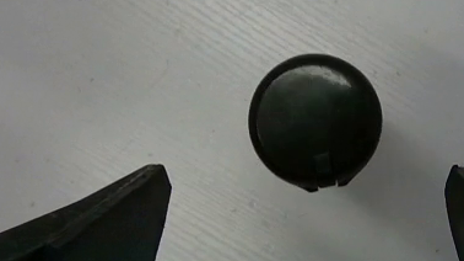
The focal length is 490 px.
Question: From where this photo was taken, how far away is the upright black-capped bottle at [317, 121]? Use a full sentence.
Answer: Along the camera's viewing axis, the upright black-capped bottle at [317, 121] is 14.2 cm out.

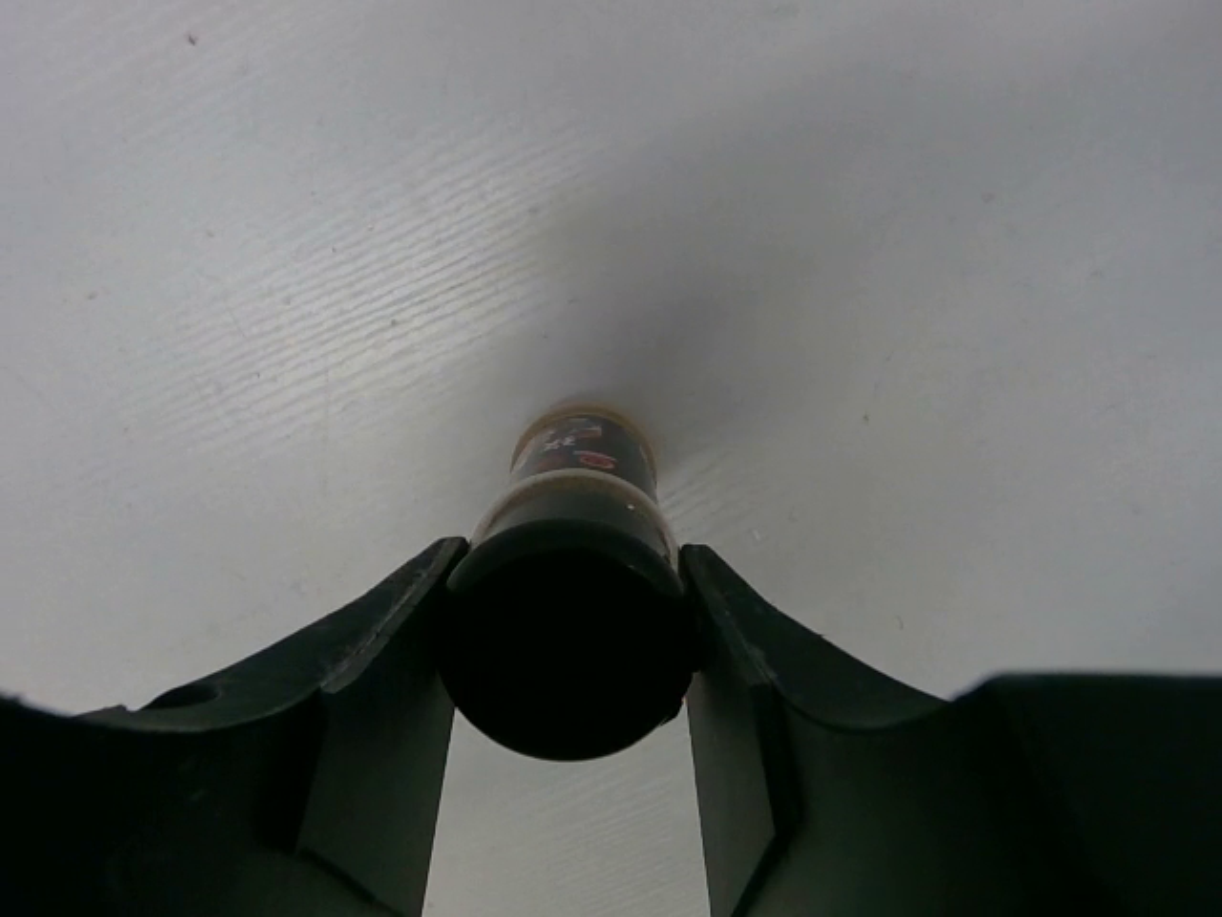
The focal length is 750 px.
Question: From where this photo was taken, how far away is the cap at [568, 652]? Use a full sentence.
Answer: Along the camera's viewing axis, the cap at [568, 652] is 11.0 cm out.

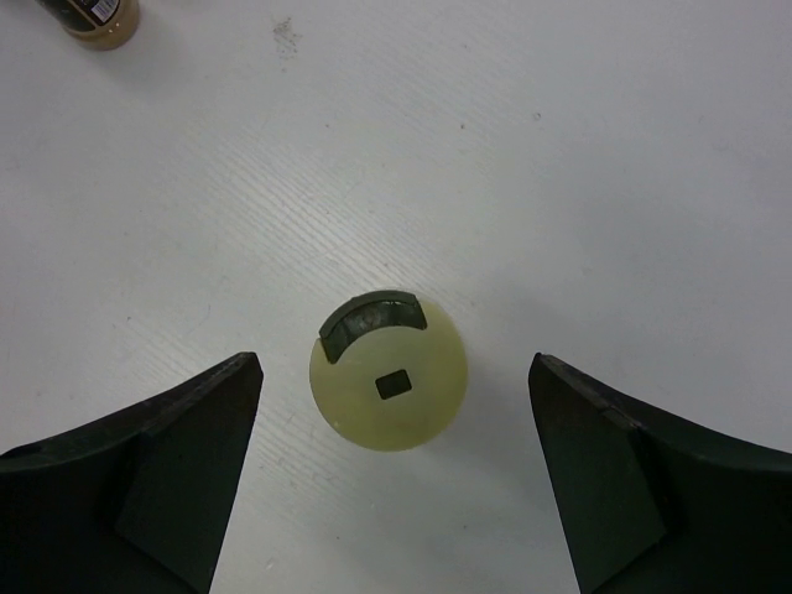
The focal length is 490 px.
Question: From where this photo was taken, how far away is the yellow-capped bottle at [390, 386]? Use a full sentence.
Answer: Along the camera's viewing axis, the yellow-capped bottle at [390, 386] is 13.9 cm out.

